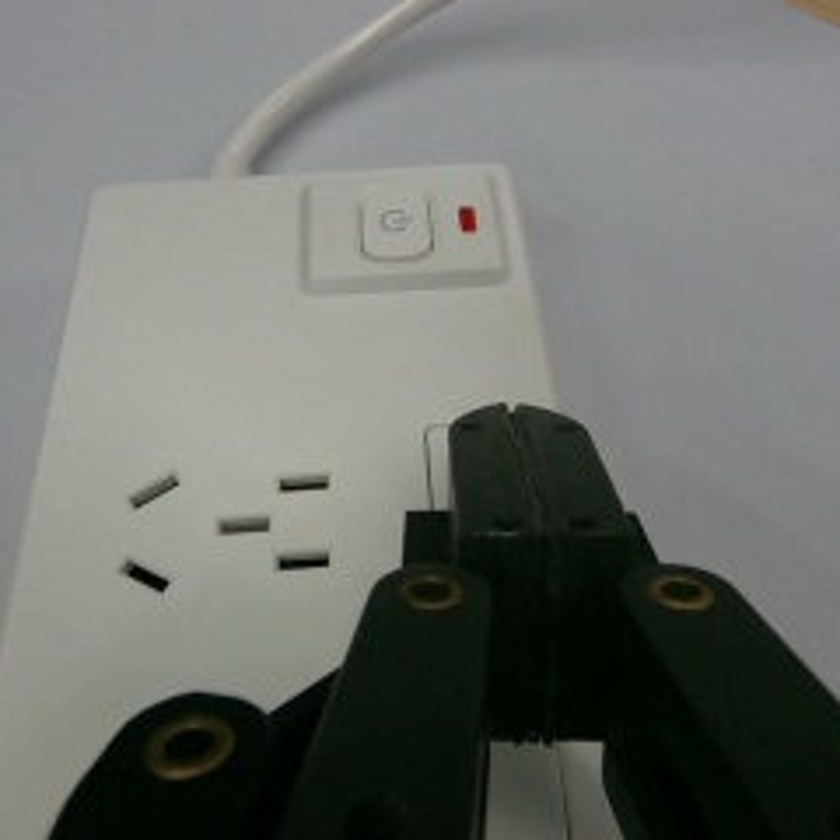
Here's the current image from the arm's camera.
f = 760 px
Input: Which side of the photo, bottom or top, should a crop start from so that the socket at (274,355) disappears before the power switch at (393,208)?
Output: bottom
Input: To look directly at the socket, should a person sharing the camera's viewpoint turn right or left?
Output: left
